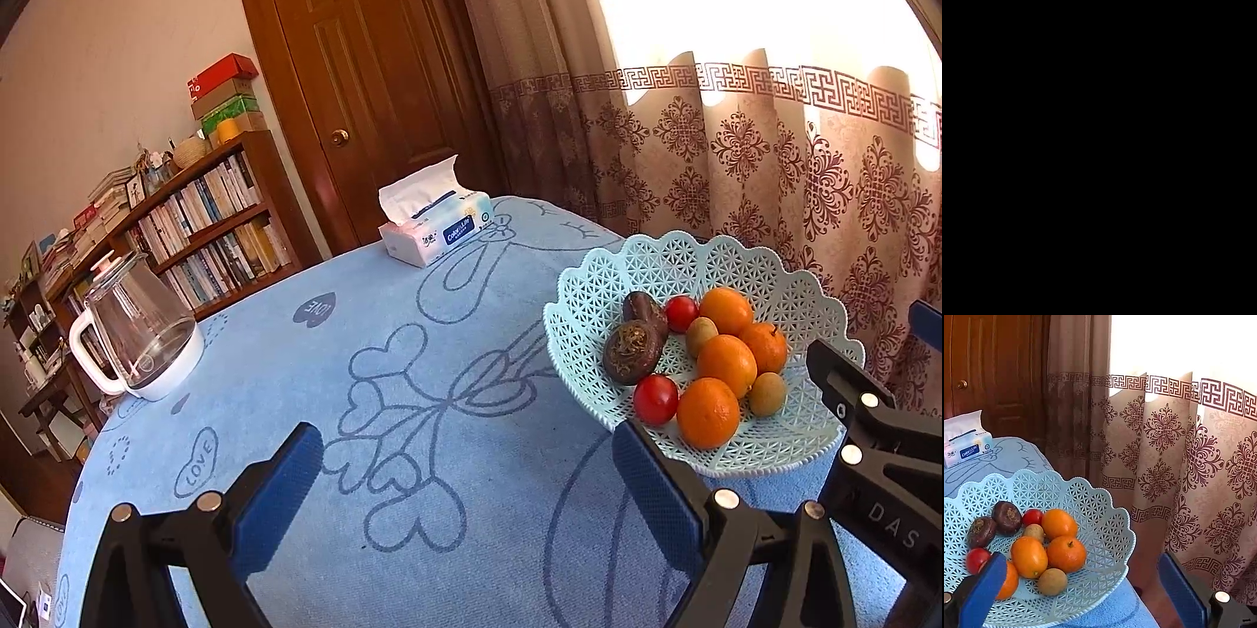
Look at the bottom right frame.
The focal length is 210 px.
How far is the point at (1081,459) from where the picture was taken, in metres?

The camera is 1.137 metres from the point at (1081,459).

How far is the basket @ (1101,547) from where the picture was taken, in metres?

The camera is 0.214 metres from the basket @ (1101,547).

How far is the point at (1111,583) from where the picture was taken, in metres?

The camera is 0.148 metres from the point at (1111,583).

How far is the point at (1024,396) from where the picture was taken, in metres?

The camera is 1.302 metres from the point at (1024,396).

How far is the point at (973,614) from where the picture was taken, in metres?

The camera is 0.058 metres from the point at (973,614).

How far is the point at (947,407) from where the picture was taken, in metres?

The camera is 1.107 metres from the point at (947,407).

